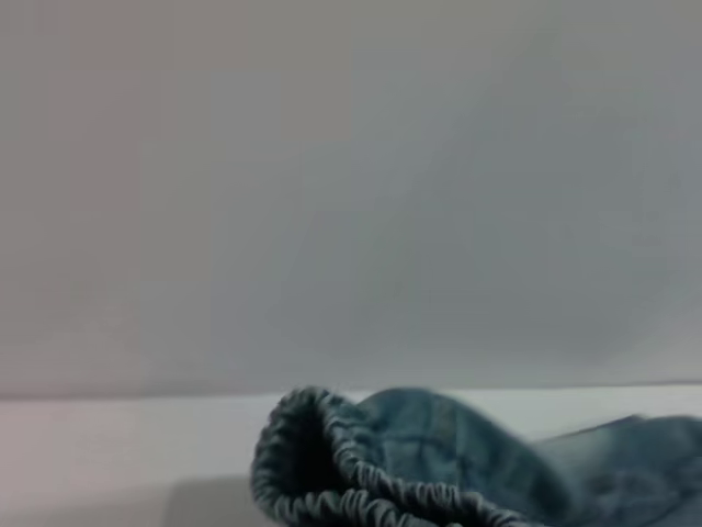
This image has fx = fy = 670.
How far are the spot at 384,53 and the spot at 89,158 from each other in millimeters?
Looks like 131 mm.

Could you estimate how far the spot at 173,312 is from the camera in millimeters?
334 mm from the camera.

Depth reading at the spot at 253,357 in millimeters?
About 381 mm.

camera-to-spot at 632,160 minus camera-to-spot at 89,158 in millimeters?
Roughly 147 mm.

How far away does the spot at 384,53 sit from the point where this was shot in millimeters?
It's about 292 mm away.

